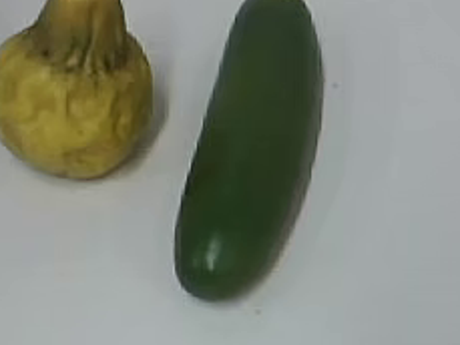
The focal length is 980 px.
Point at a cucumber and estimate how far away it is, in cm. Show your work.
Position in the image: (250, 167)
Opposite edges: (202, 131), (312, 163)
Apparent size = √((312 − 202)² + (163 − 131)²) = 115 px
Physical size ≈ 5.1 cm
Depth = focal length × physical size / apparent size = 980 × 5.1 / 115 = 43.5 cm
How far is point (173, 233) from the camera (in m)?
0.43
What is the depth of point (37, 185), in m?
0.45
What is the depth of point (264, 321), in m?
0.40
